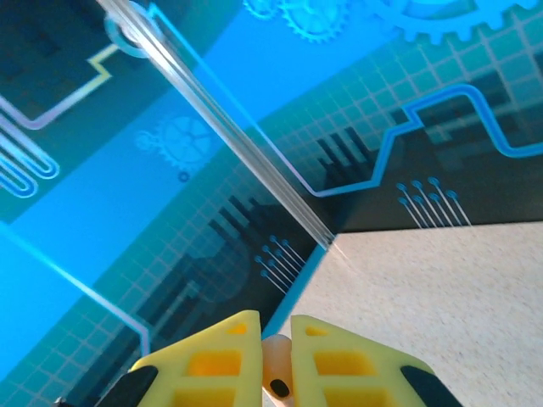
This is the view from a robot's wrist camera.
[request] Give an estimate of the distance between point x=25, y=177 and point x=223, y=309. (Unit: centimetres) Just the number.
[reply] 51.9
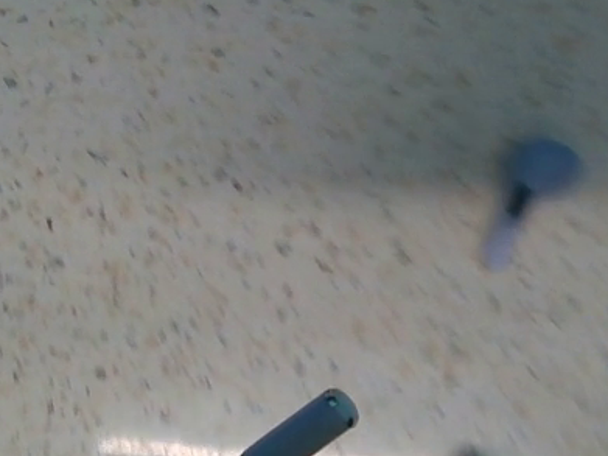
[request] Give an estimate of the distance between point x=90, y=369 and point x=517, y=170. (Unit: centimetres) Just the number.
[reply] 13.4
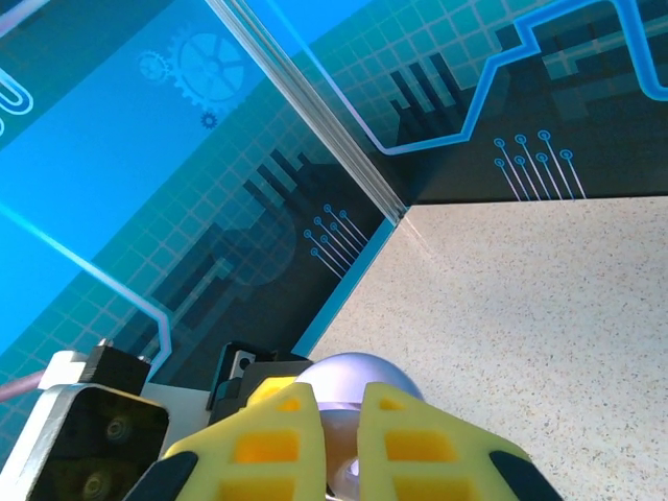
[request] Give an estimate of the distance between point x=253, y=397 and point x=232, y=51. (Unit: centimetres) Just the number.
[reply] 73.6
